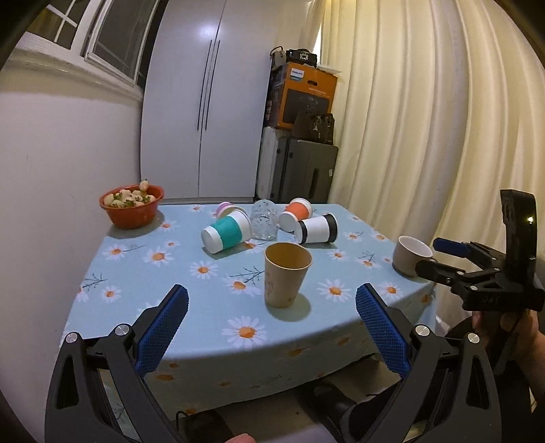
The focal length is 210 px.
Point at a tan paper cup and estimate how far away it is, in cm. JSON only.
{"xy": [287, 274], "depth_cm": 27.6}
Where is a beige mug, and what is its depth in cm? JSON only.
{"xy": [410, 256], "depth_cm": 39.6}
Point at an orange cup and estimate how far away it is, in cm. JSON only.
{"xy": [295, 214], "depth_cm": 54.0}
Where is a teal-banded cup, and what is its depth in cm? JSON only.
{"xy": [227, 233], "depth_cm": 40.8}
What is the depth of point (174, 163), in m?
1.497
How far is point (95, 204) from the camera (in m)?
0.734
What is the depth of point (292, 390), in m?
0.507
